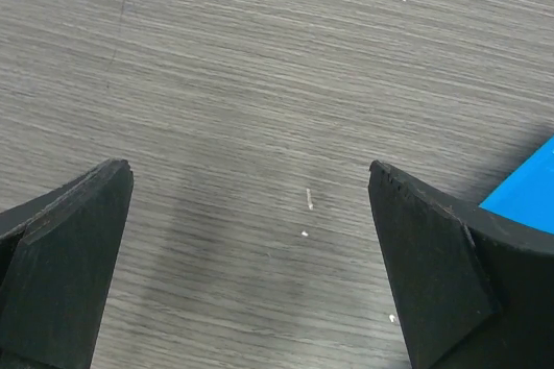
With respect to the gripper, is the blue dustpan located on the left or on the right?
Right!

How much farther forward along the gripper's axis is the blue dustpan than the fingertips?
It's 26 mm.

